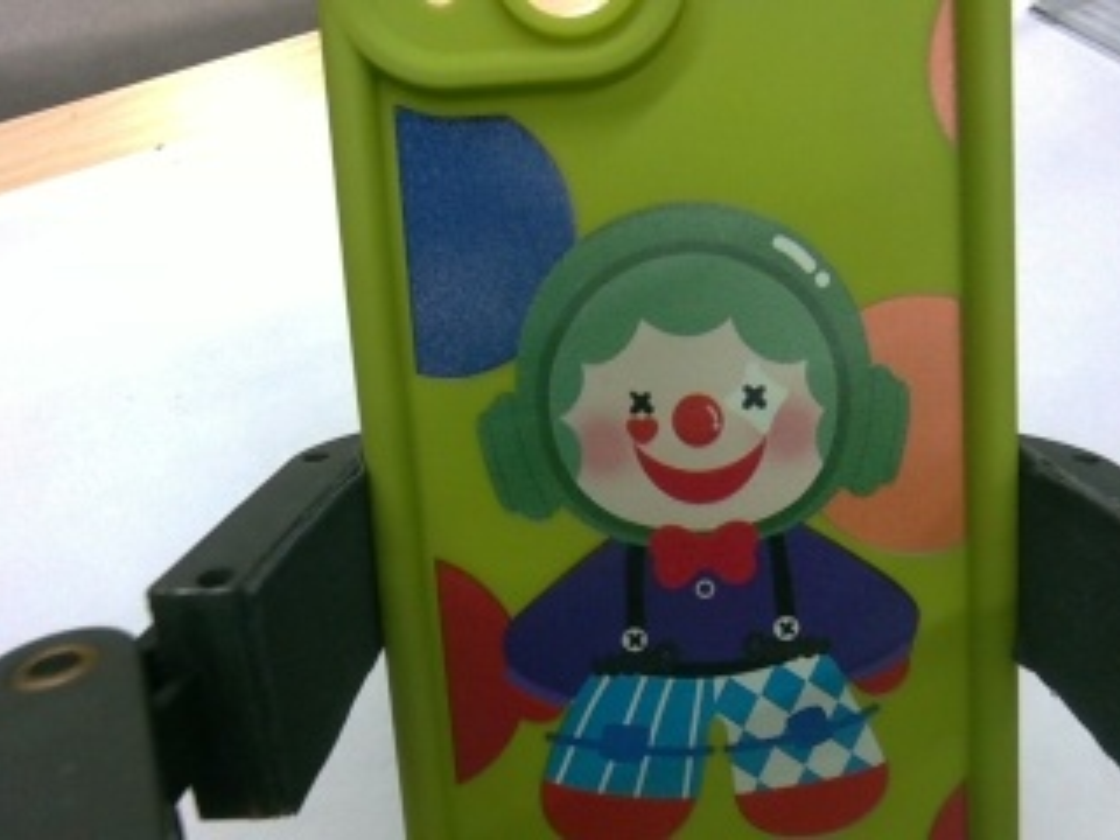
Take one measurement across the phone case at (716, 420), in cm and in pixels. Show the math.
Real size ≈ 6.9 cm
Endpoints: (362, 420), (1013, 420)
Size in pixels = 1013 − 362 = 651 px
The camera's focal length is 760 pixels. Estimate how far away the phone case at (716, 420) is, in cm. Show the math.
Distance from the camera = focal length × real size / size in pixels = 760 × 6.9 / 651 = 8.1 cm
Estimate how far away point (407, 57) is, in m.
0.073
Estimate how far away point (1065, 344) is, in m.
0.231
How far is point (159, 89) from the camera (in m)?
0.348
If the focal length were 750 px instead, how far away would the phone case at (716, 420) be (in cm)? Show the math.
Distance from the camera = focal length × real size / size in pixels = 750 × 6.9 / 651 = 7.9 cm
